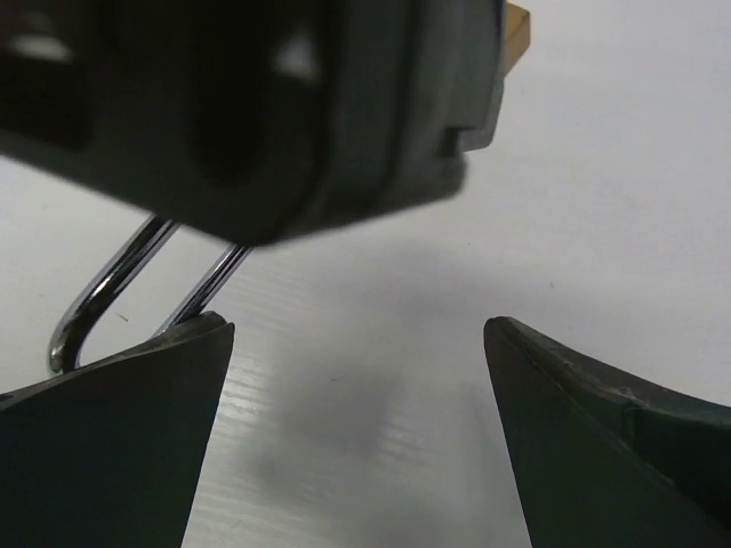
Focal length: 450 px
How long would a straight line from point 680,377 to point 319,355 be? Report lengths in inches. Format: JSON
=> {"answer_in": 6.5}
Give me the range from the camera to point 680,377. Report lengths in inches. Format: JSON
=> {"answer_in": 8.0}
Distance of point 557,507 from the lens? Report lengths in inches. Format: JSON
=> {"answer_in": 3.7}
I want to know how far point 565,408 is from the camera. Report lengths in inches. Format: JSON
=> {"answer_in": 3.6}
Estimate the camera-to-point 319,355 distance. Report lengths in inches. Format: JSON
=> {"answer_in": 8.3}
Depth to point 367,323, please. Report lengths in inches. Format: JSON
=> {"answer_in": 8.5}
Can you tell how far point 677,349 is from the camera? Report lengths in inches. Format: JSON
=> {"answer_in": 8.2}
